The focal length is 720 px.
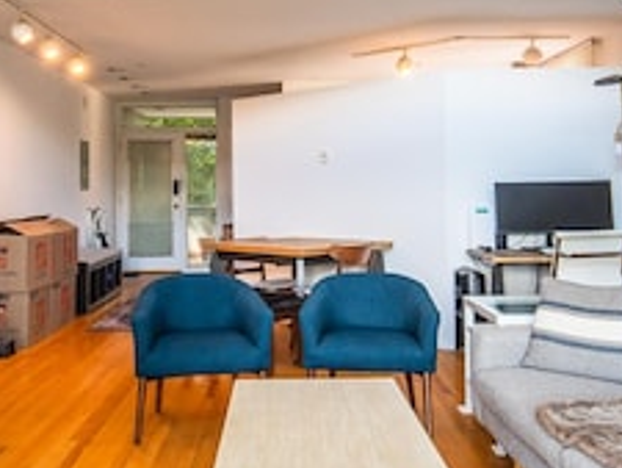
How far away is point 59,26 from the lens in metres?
5.44

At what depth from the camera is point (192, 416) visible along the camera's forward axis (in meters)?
4.06

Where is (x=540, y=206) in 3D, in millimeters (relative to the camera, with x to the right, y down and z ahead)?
(1735, -235, 5475)

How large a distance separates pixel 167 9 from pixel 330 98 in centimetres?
218

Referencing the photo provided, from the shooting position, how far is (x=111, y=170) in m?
9.95

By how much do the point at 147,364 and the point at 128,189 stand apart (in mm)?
7019

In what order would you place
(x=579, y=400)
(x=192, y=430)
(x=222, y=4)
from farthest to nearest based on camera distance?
(x=222, y=4) > (x=192, y=430) > (x=579, y=400)

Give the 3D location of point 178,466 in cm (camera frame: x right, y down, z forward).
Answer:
(-61, 104, 337)

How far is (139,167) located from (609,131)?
663cm

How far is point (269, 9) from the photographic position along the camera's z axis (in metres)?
5.01

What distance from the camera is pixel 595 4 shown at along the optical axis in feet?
16.5

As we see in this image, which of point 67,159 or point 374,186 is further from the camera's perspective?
point 67,159

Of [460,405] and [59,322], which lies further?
[59,322]

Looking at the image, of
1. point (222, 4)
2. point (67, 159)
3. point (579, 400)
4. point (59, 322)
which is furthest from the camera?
point (67, 159)

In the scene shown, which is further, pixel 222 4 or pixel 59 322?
pixel 59 322

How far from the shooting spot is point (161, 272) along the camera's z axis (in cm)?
1015

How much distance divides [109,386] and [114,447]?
110 centimetres

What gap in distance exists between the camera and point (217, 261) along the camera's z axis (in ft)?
20.4

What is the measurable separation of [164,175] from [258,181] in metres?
3.55

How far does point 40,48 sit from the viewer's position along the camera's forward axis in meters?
5.70

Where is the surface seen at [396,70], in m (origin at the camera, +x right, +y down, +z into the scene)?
(0.83, -1.61, 6.90)

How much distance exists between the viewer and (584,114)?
5884mm

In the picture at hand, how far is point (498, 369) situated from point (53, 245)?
421cm
